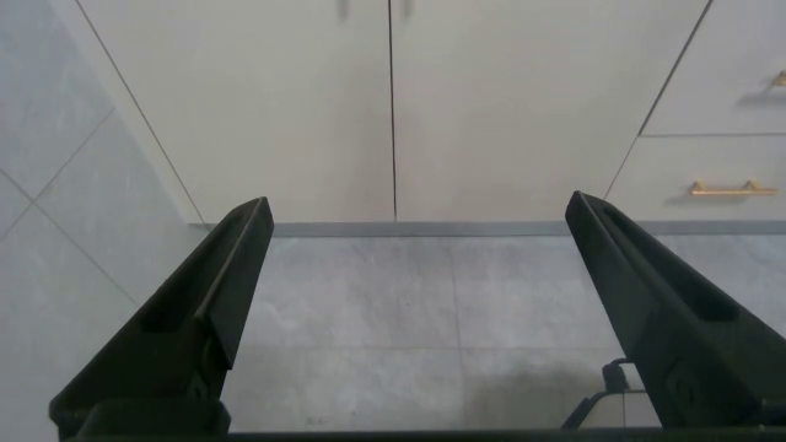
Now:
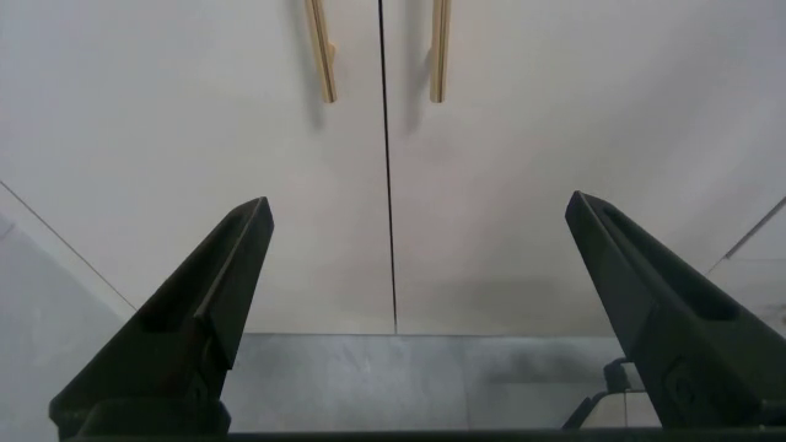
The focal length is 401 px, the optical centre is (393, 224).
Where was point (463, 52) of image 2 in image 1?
out of view
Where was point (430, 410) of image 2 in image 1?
[423, 287]
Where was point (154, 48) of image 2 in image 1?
out of view
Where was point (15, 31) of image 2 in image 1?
out of view
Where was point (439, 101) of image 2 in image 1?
out of view
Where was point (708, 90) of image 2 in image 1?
out of view
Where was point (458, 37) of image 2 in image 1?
out of view
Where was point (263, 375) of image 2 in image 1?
[289, 264]
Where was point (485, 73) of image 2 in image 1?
out of view
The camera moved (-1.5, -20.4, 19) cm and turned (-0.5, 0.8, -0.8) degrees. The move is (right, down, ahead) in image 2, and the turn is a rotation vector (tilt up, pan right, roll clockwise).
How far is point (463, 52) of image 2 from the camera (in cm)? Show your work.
In image 1: out of view, so can't triangulate
Depth by eye ≈ 29.2 cm
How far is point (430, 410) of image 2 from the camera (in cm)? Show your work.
In image 1: (423, 287)
Lens distortion: small
Corrected for the turn = (423, 287) rotated by (0.5, -0.8, 0.8) degrees = (416, 284)
Parallax in y = 284 − 410 = -126 px
Pixels from centre = 284 − 224 = 60 px
Depth = (focal length × move down − pixels from centre × move ahead) ÷ parallax = (401 × (-20.4) − 60 × 19) ÷ (-126) = (-8180.4 − 1140) ÷ (-126) = -9320.4 ÷ (-126) = 74.0 cm
